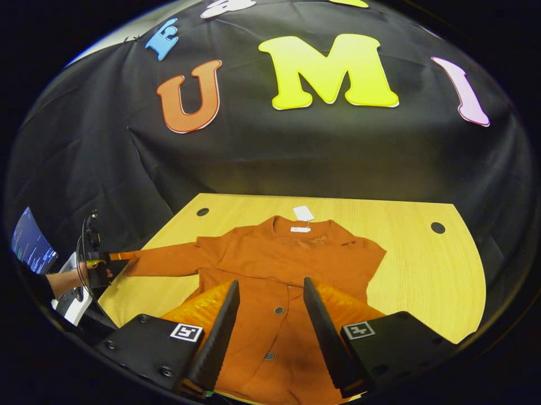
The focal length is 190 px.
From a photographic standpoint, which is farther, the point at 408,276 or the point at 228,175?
the point at 228,175

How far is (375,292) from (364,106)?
1.737 feet

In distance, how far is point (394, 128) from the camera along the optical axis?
382mm

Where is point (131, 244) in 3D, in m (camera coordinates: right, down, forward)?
(-0.832, 0.276, 0.810)

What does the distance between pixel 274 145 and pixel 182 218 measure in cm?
49.5

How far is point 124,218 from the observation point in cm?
74.3

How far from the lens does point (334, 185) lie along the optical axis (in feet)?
1.93

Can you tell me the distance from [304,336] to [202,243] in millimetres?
417

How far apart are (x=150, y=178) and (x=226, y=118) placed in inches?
22.53

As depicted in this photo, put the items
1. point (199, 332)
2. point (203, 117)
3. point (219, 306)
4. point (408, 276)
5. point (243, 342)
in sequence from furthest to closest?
point (203, 117) → point (408, 276) → point (243, 342) → point (219, 306) → point (199, 332)

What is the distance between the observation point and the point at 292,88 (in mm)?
416

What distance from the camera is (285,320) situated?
28.6 centimetres

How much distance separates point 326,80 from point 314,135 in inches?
7.83

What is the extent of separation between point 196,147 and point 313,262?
24.09 inches

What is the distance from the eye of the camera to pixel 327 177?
0.57 m

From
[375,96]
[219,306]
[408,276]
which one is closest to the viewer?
[219,306]

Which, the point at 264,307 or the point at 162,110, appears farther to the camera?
the point at 162,110

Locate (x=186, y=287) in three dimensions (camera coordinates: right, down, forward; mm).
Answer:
(-223, 254, 394)

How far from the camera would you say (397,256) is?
1.186ft

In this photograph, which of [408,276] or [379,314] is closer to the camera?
[379,314]

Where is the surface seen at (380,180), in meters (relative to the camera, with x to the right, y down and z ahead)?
(0.362, -0.083, 0.512)

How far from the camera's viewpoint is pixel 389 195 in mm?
537

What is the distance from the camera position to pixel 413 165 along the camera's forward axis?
429mm
